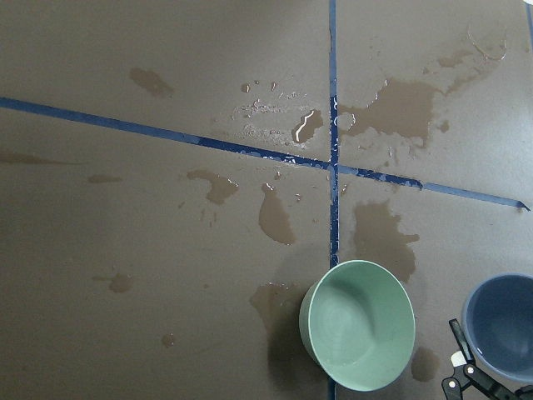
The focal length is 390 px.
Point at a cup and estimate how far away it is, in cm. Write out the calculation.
Position in the image: (356, 312)
Edge pixels: (320, 365), (400, 285)
Size in the image = √((400 - 320)² + (365 - 285)²) = 113 px
Actual size ≈ 11.4 cm
Distance = focal length · actual size / size in the image = 390 · 11.4 / 113 = 39.3 cm
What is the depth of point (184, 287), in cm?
36.3
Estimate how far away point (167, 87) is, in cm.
40.8
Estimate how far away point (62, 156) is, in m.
0.355
